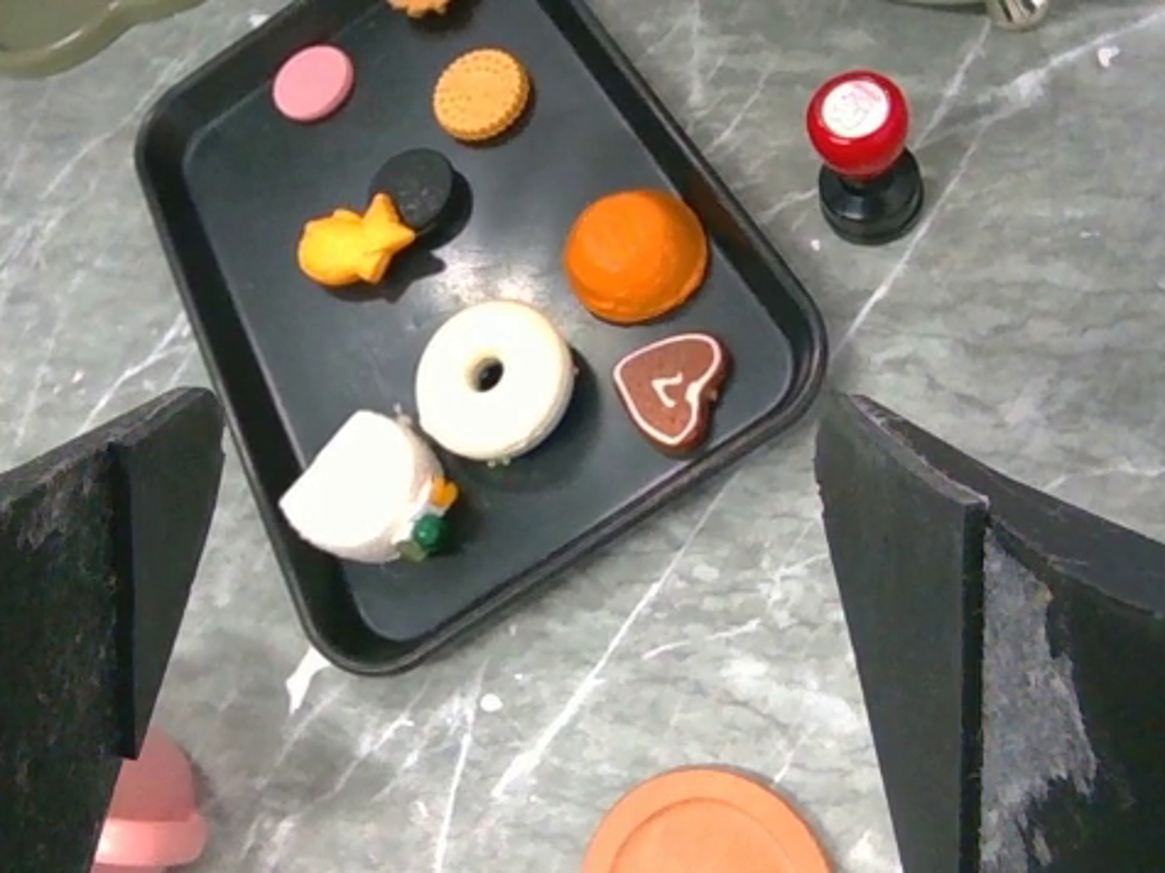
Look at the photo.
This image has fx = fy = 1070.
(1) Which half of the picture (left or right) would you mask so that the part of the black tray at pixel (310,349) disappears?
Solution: left
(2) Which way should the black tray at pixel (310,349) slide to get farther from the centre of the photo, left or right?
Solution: left
